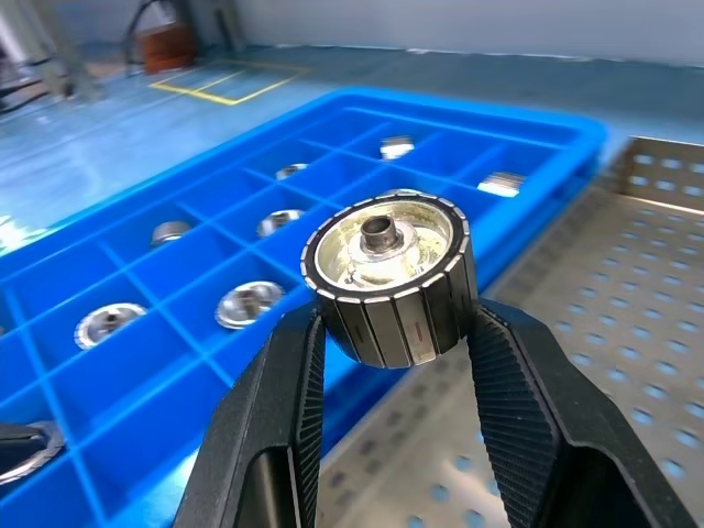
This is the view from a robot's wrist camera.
Carrying the metal roller at pixel <387, 266> to the blue tray at pixel <150, 363> means a horizontal move to the left in the frame.
For the metal roller at pixel <387, 266> versus the blue tray at pixel <150, 363> in the camera frame, the vertical direction is up.
Compared with the metal roller at pixel <387, 266>, the blue tray at pixel <150, 363> is, in distance from the camera, farther.
